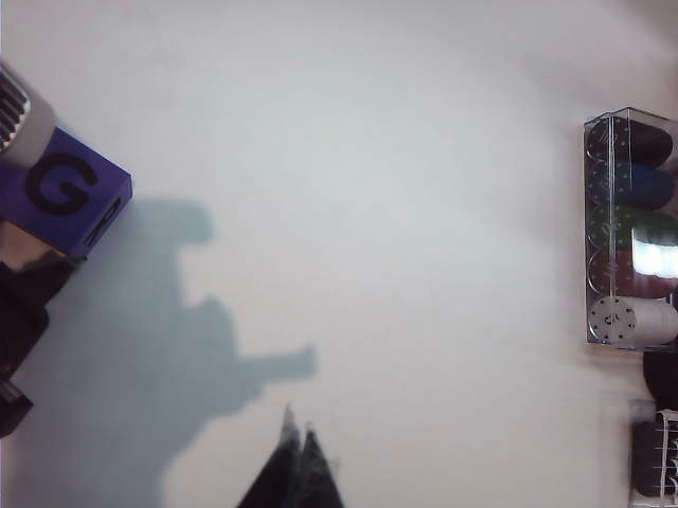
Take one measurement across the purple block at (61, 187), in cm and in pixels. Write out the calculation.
True size ≈ 5.0 cm
Endpoints: (32, 233), (88, 147)
Size in the image = √((88 - 32)² + (233 - 147)²) = 103 px
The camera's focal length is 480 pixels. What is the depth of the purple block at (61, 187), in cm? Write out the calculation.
Distance from the camera = focal length · true size / size in the image = 480 · 5.0 / 103 = 23.3 cm
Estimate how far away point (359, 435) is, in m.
0.34
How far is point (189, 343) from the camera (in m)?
0.30
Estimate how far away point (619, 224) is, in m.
0.42
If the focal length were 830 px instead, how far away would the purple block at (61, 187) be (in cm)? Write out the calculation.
Distance from the camera = focal length · true size / size in the image = 830 · 5.0 / 103 = 40.3 cm
